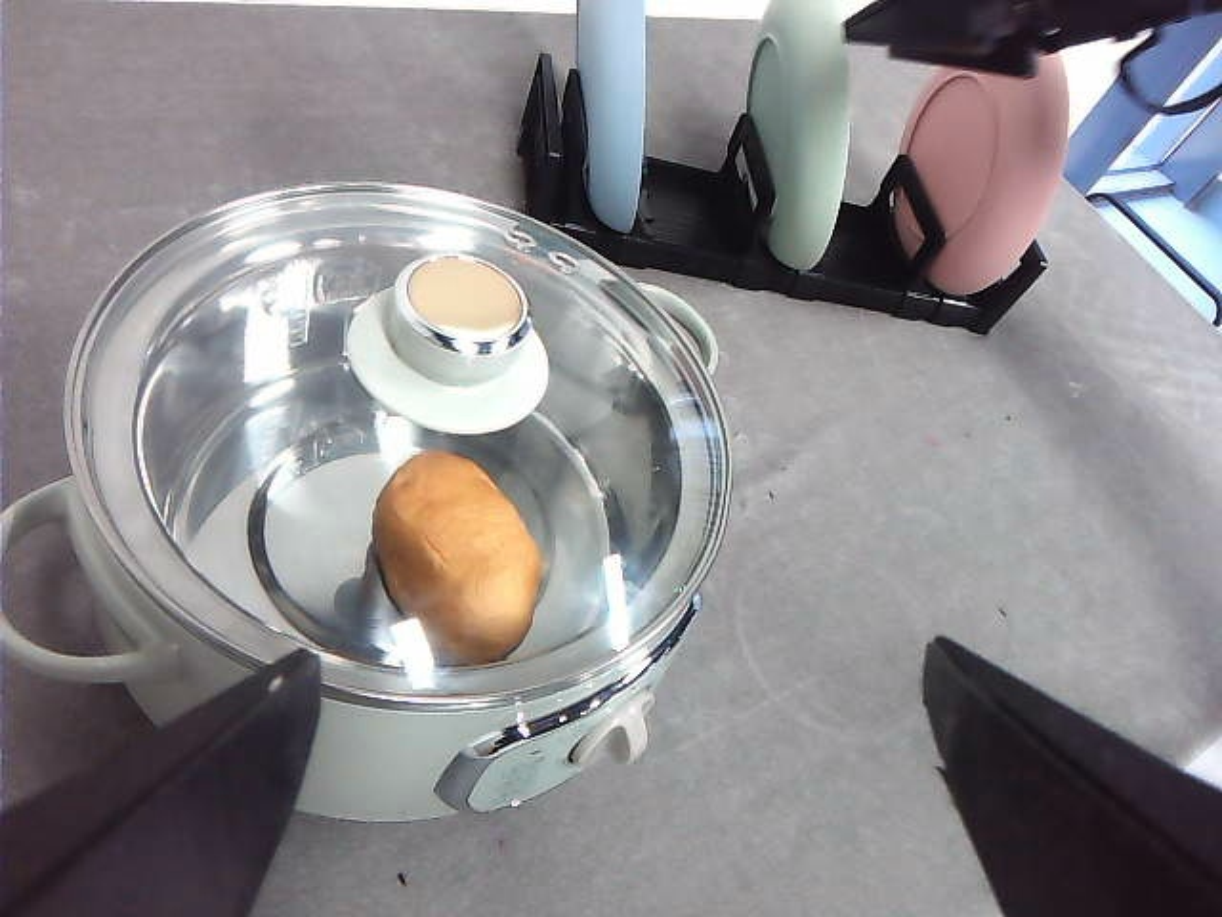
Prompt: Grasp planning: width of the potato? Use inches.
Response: 3.3 inches

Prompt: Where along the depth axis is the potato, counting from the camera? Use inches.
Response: 13.3 inches

